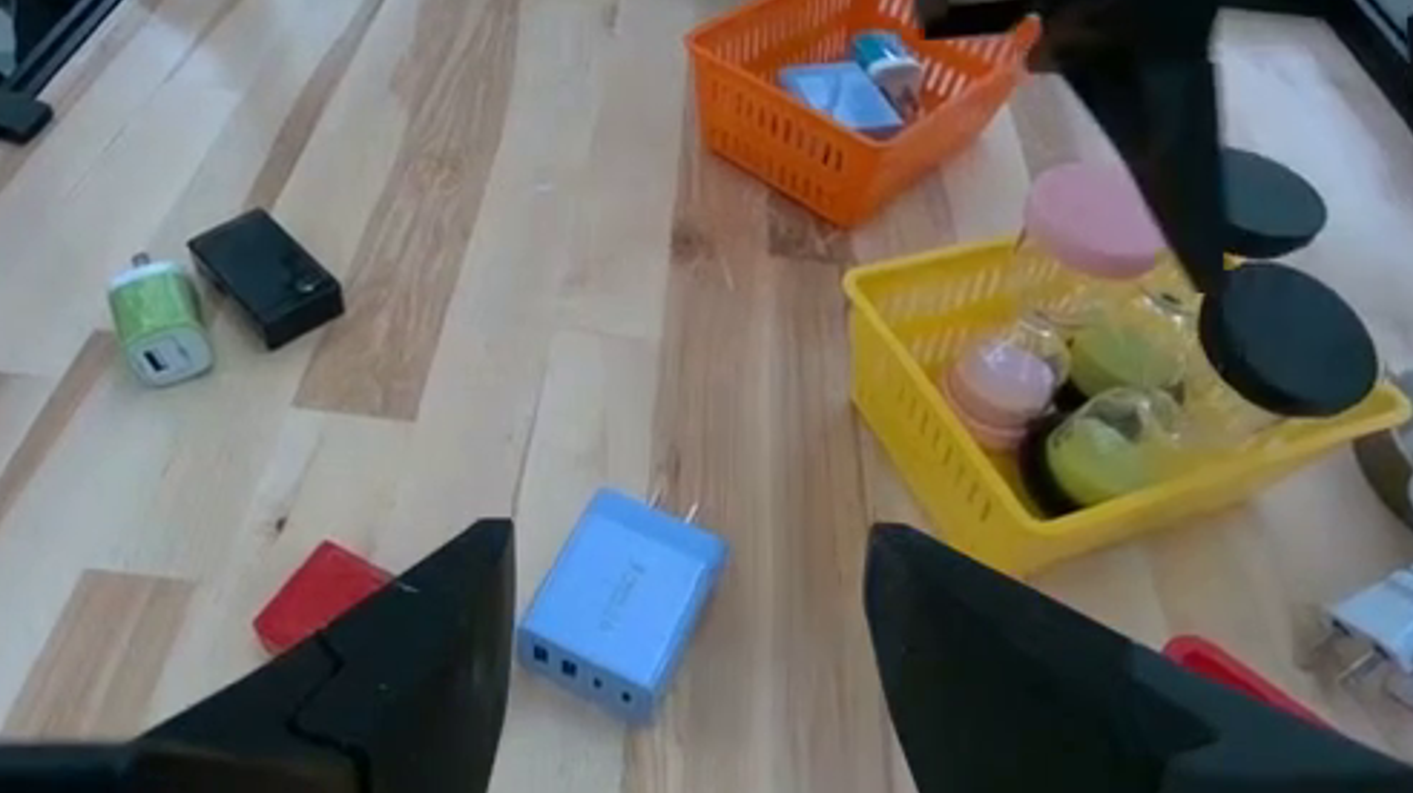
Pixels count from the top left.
Numbering the items starting from the image's left edge, which gets number 1, the black lid at 1282,334 or the red block at 337,578?
1) the black lid
2) the red block
-> 2) the red block
If a robot asked for the leftmost of the red block at 337,578 and the black lid at 1282,334 picked the red block at 337,578, did it make a mistake?
1) yes
2) no
-> 2) no
Would turning the camera left reduce the error in centring the pink lid at 1092,225?
1) yes
2) no
-> 2) no
Looking at this photo directly, which side of the picture is the yellow basket at 931,300 on, left or right?
1) left
2) right
-> 2) right
Would pushing the pink lid at 1092,225 toward the light-blue block at 618,601 send it rightward in this image?
1) yes
2) no
-> 2) no
